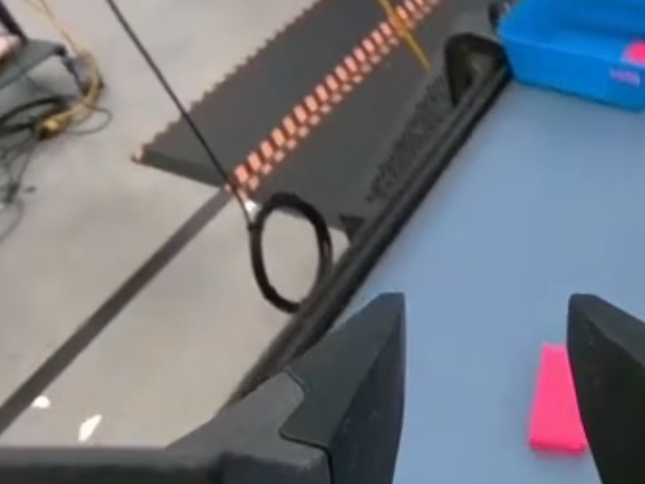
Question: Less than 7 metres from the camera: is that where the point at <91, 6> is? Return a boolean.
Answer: True

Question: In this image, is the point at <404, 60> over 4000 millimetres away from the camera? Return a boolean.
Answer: False

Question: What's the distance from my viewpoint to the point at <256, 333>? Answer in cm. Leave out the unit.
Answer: 156.3

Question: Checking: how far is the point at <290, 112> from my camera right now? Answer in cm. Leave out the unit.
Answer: 216.7

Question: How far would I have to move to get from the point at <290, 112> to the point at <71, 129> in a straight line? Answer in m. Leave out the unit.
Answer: 0.899

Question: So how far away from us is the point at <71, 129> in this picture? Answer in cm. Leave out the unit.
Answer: 251.9

